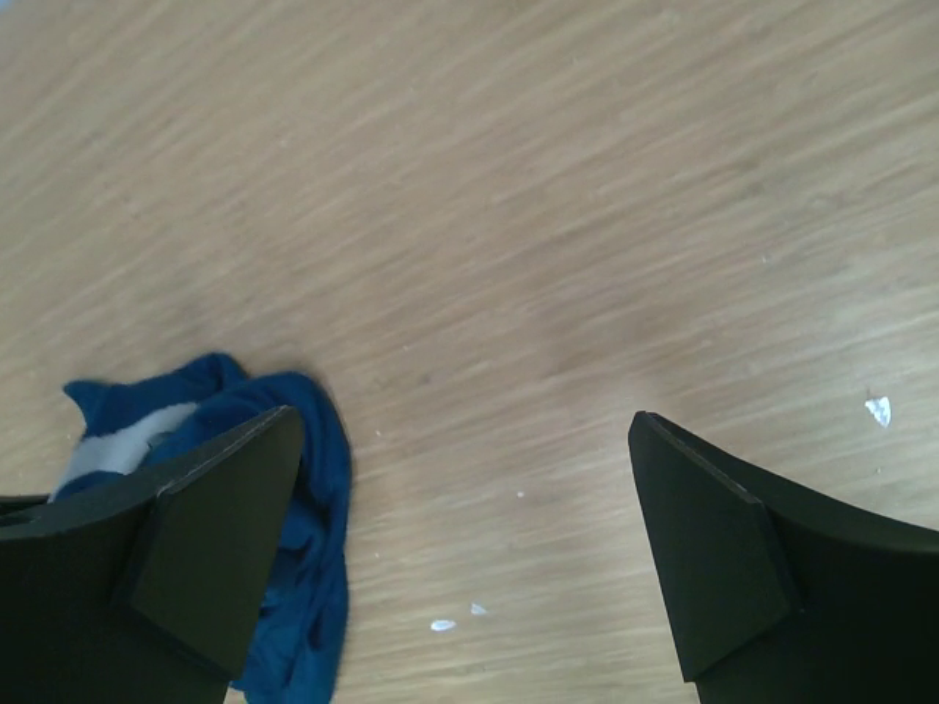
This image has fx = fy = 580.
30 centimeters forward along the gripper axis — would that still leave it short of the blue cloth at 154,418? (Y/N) N
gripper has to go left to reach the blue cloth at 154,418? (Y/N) Y
